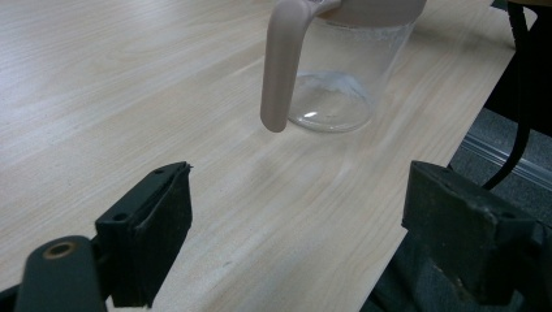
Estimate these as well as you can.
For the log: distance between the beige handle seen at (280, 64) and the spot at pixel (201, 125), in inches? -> I'd say 3.3 inches.
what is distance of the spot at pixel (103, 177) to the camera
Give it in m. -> Around 0.161 meters.
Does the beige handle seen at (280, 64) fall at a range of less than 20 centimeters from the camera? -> yes
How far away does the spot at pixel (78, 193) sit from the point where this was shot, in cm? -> Around 15.3 centimeters.
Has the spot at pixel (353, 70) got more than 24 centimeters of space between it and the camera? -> no
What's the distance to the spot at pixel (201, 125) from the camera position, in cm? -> I'd say 19.4 centimeters.
